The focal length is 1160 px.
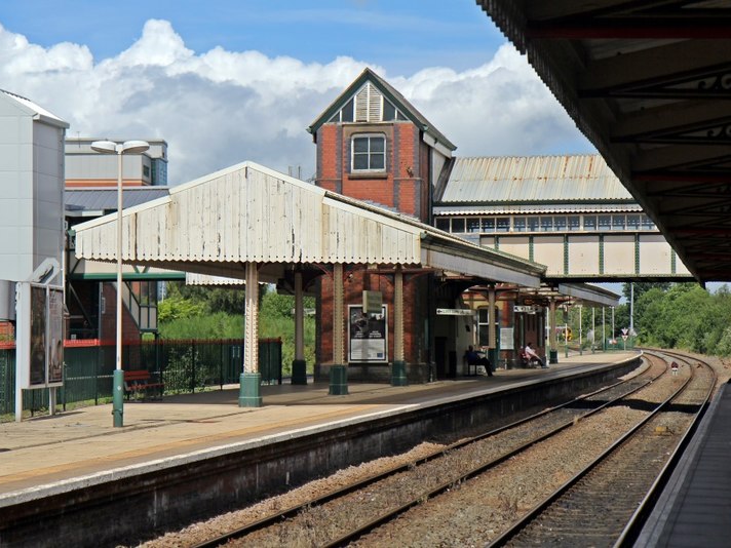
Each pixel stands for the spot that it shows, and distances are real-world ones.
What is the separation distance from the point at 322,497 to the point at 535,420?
16258mm

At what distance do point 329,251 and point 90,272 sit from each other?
66.6ft

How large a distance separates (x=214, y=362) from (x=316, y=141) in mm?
9129

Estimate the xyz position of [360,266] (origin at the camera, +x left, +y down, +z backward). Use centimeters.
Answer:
(12, -20, -3067)

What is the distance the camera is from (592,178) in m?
46.9

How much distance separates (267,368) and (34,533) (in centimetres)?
2795

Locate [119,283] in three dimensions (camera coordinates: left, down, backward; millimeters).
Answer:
(4793, 190, -22514)

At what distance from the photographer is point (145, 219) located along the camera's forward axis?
84.3 feet

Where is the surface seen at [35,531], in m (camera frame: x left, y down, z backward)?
(3.24, 2.53, -11.34)

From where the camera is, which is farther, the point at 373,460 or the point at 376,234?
the point at 376,234

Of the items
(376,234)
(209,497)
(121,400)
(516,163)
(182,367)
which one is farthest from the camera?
(516,163)

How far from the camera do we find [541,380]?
3871cm

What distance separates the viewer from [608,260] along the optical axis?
4494 cm

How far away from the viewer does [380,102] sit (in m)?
39.4

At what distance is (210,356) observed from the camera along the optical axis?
35577 mm

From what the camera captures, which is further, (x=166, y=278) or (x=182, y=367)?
(x=166, y=278)

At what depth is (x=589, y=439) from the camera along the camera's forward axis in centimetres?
2597

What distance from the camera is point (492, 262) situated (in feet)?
117

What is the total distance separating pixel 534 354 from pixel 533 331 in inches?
413

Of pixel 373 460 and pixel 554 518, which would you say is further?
pixel 373 460

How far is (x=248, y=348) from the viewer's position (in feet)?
83.5

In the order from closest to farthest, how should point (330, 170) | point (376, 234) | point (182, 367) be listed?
point (376, 234) < point (182, 367) < point (330, 170)

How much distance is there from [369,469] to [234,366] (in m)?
18.6
